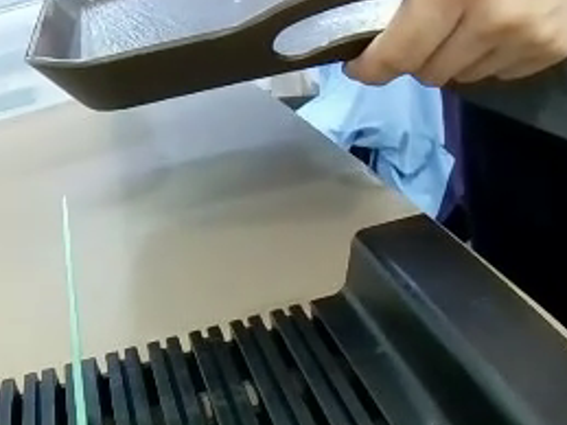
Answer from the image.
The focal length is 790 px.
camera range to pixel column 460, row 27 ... 0.298 m
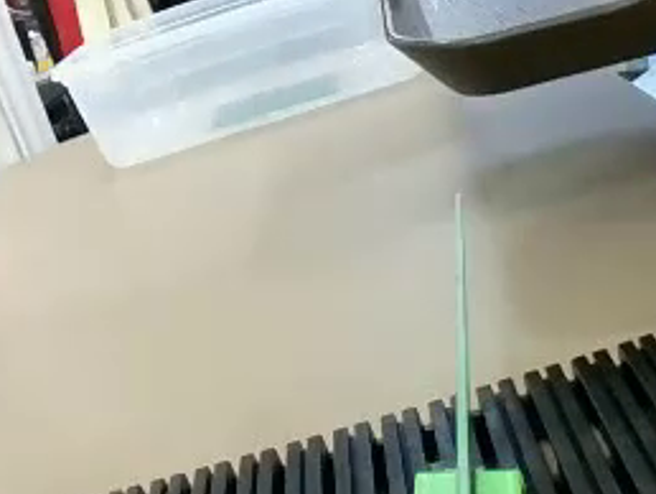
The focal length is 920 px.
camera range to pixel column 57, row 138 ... 2.409 m
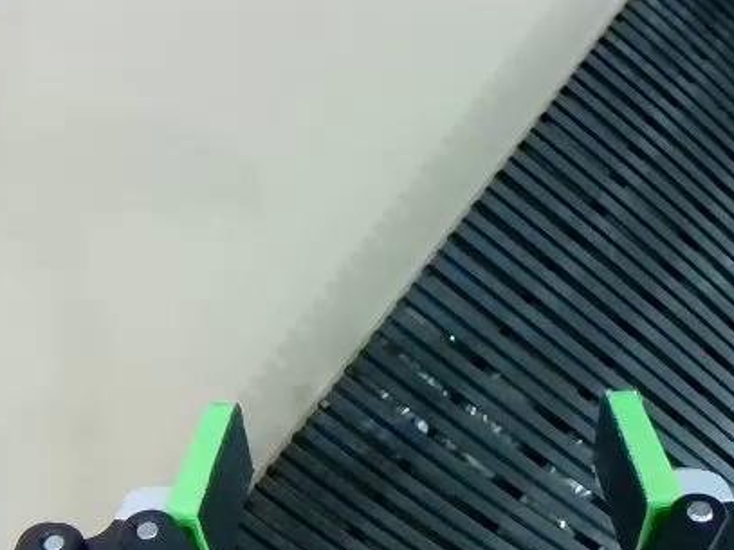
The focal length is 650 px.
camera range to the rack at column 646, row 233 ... 0.248 m
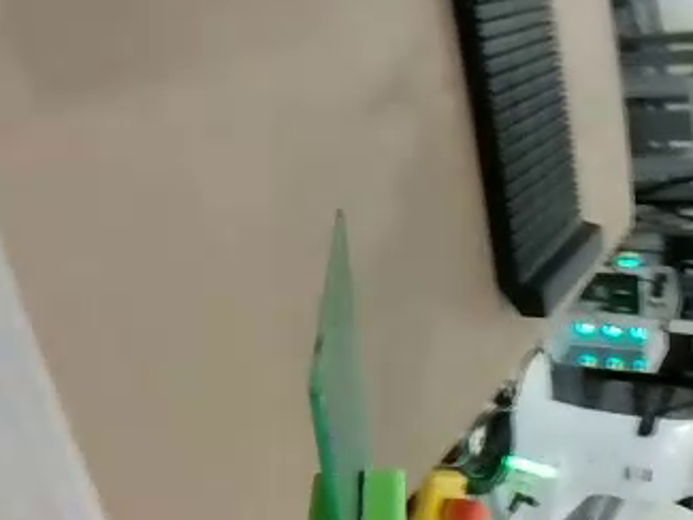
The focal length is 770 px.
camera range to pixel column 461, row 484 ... 0.847 m
